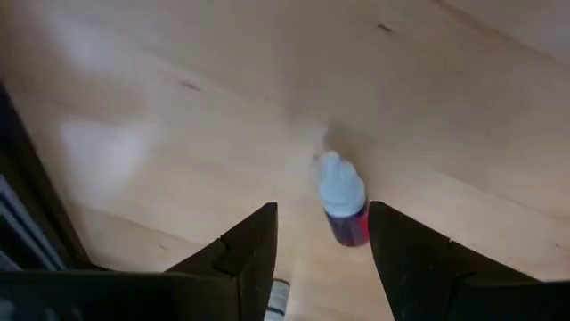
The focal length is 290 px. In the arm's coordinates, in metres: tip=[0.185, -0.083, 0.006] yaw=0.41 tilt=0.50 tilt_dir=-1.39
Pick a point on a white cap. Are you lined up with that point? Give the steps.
White cap: at (341, 184)
Where the gripper would land: (316, 186)
Gap right in the picture: about 0.010 m
Gap up in the picture: about 0.005 m
Picture right, in the arm's axes = (cos(yaw), sin(yaw)) = (cos(0.41), sin(0.41)) = (0.917, 0.399)
Picture up, in the arm's axes = (-sin(yaw), cos(yaw)) = (-0.399, 0.917)
Move = gap right * picture right + gap up * picture up = 0.010 * (0.917, 0.399) + 0.005 * (-0.399, 0.917) = (0.007, 0.009) m
Target = tip + move = (0.185, -0.083) + (0.007, 0.009) = (0.192, -0.074) m
Length of the move = sqrt(0.007^2 + 0.009^2) = 0.011 m
Lined up (within 0.02 m)? 0.011 < 0.02, so yes
